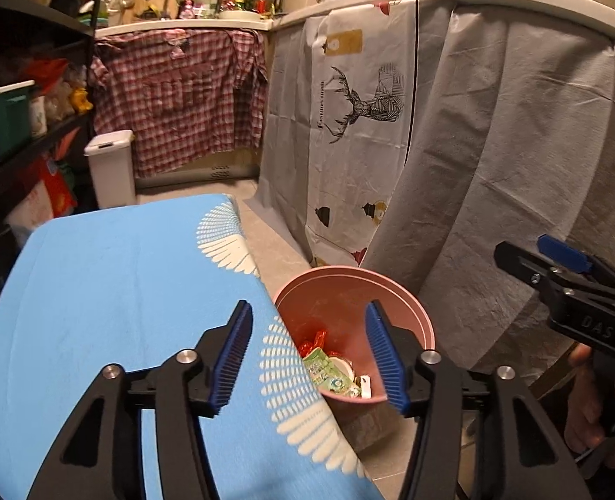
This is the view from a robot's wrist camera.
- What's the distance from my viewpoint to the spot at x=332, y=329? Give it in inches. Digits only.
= 20.7
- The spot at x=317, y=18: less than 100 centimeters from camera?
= Yes.
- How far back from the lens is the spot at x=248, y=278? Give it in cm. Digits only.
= 35.9
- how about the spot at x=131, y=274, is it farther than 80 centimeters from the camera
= No.
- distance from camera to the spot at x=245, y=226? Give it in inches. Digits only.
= 40.7
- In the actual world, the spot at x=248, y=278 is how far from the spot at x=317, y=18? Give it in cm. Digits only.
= 72.4
